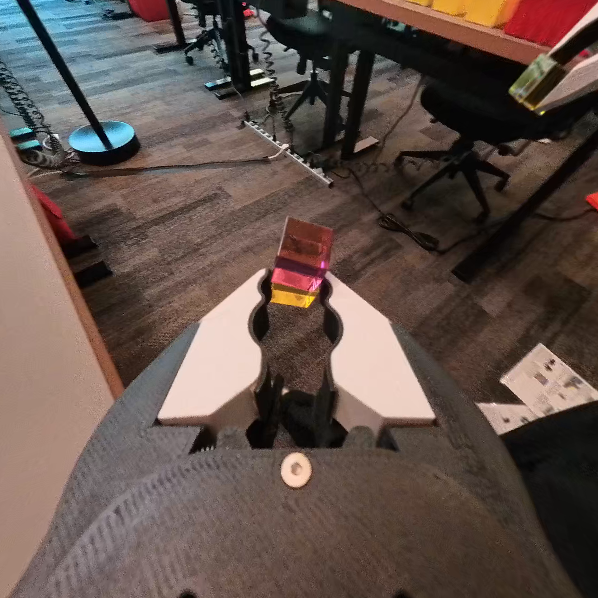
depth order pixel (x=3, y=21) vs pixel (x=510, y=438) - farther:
Pixel (x=3, y=21).
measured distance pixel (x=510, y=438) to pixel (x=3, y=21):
5.4 m.
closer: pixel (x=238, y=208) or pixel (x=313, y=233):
Pixel (x=313, y=233).
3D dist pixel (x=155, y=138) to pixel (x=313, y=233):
2.2 m.
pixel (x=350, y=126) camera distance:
1.5 m.
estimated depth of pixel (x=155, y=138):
1.7 m.
